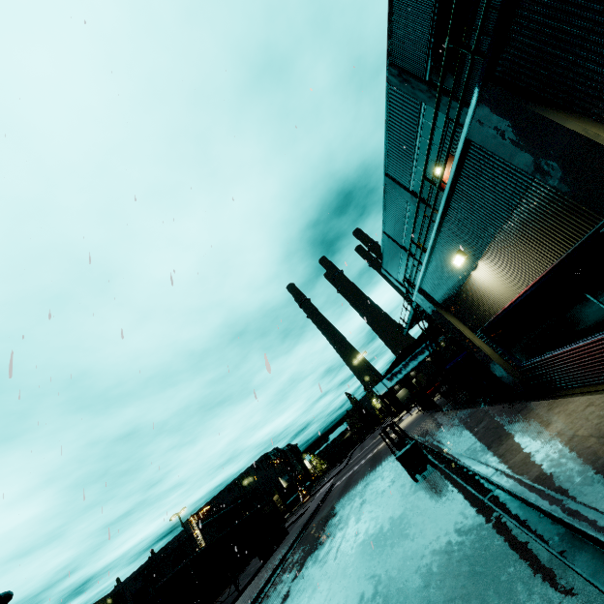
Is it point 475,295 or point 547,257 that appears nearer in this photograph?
point 547,257

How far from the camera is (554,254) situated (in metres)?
5.78

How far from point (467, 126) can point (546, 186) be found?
1602mm

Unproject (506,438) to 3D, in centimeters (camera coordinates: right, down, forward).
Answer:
(549, 366, 829)

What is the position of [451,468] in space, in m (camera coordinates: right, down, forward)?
(5.05, 5.59, 10.43)

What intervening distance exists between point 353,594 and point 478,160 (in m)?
10.4

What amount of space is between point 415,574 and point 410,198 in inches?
862

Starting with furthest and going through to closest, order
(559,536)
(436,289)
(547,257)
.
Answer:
(436,289), (547,257), (559,536)

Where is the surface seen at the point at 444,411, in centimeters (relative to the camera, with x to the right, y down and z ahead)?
(978, 750, 2115)

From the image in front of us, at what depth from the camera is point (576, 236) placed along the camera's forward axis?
5175mm

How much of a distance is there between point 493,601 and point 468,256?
22.0ft

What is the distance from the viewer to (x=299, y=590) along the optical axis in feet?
38.3

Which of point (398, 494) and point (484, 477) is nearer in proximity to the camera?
point (484, 477)

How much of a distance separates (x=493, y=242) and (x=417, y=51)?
42.7 ft

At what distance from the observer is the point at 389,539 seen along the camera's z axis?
9.27m

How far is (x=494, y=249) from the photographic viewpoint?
7.03 m

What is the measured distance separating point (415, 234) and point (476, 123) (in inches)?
900

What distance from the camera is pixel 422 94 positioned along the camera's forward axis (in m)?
15.7

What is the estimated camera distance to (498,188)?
5806mm

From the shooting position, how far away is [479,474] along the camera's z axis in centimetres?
762

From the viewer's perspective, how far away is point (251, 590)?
57.8ft

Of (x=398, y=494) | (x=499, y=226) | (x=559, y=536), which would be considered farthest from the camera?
(x=398, y=494)
